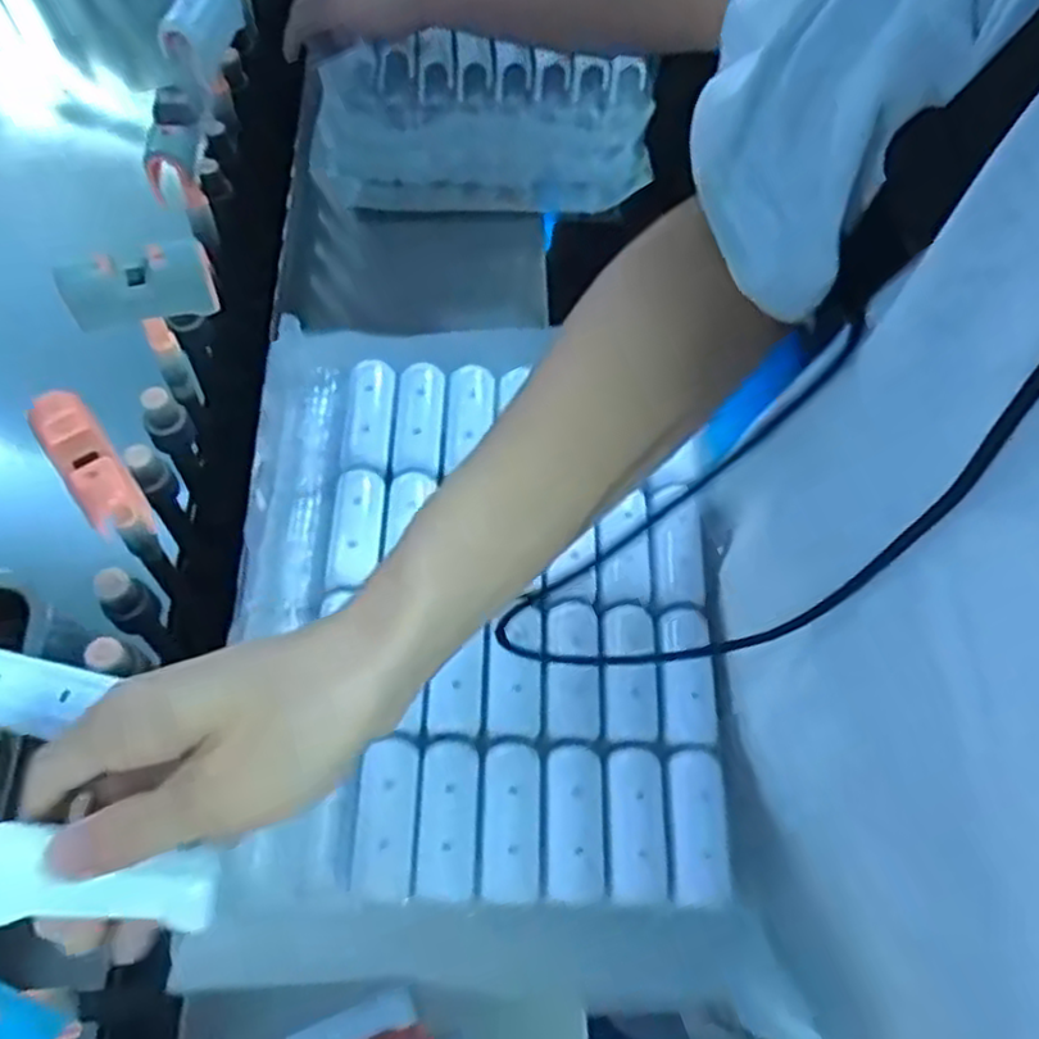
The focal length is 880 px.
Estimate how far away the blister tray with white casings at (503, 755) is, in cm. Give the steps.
Opposite edges: (467, 331), (467, 992)
Actual span ≈ 37.0 cm
Apparent span = 992 - 331 = 661 px
Distance from the camera = focal length · actual span / apparent span = 880 · 37.0 / 661 = 49.3 cm
